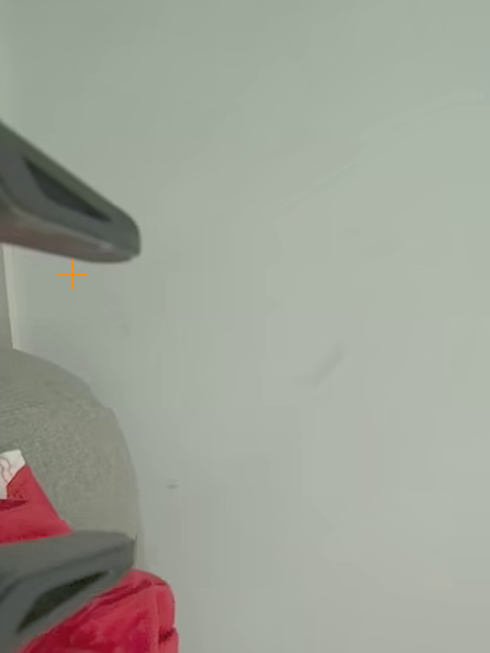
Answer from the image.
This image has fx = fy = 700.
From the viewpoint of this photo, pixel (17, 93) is 77.1 cm away.
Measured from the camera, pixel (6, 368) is 42.7 cm away.
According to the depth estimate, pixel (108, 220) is 9.8 cm from the camera.
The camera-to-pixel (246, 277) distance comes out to 69.0 cm.
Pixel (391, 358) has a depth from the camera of 64.8 cm.
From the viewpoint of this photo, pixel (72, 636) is 28.5 cm away.
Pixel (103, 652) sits 28.8 cm from the camera.
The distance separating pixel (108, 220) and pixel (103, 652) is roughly 25.2 cm.
